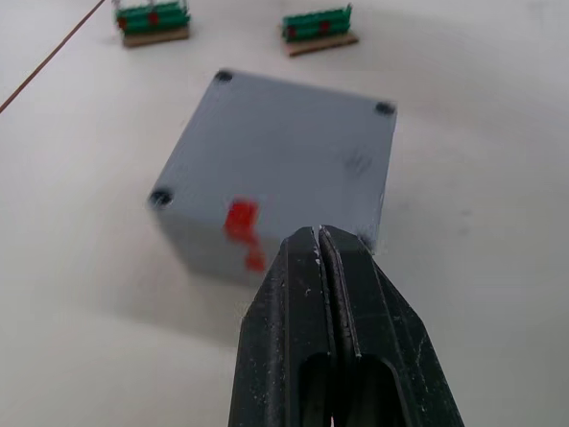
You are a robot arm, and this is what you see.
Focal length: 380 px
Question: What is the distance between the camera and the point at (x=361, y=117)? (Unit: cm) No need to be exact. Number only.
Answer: 15

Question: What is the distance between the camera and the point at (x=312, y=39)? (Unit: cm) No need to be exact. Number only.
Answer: 25

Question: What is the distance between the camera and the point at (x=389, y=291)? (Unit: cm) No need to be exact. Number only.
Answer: 7

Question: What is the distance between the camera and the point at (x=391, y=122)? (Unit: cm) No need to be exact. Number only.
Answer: 15

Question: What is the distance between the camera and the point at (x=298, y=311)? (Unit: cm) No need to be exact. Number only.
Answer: 6

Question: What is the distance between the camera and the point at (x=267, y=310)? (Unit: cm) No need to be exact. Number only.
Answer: 7

